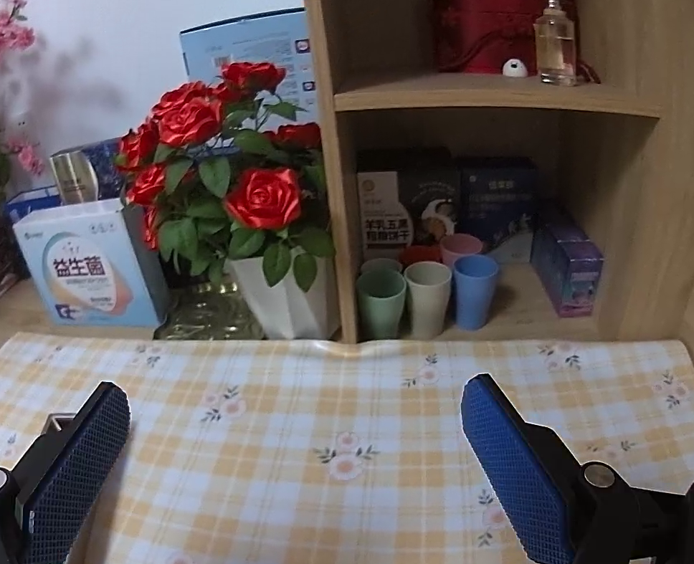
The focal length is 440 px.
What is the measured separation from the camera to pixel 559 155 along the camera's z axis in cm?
79.2

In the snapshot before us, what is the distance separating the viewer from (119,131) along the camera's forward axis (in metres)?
0.87

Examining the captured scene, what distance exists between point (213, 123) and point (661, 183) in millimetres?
560

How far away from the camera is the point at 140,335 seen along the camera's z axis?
0.76 metres

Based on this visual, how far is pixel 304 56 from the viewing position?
696 millimetres

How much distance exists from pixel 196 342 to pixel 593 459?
0.60 meters

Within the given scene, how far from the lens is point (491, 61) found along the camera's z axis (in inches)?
23.31

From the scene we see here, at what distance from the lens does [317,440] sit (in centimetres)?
50.6

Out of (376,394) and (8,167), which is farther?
(8,167)

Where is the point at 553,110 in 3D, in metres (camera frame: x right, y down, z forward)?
(0.413, -0.327, 0.758)

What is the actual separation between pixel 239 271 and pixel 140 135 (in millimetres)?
225

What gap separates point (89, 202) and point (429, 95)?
0.62m

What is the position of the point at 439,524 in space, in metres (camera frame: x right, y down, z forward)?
(0.101, 0.246, 0.398)

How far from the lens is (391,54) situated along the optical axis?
72.5 cm

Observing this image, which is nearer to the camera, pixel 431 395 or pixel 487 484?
pixel 487 484

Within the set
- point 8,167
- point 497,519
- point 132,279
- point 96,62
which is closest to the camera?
point 497,519

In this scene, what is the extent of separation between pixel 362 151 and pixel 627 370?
1.954 feet

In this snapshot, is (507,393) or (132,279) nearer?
(507,393)

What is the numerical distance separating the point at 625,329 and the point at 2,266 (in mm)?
1407

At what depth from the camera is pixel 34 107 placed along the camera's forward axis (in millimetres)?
837

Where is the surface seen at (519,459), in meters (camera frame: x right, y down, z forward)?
(0.037, 0.037, 0.084)

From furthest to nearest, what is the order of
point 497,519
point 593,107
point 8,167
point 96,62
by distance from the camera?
point 8,167 → point 96,62 → point 593,107 → point 497,519

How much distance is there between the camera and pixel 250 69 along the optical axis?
1.570 feet
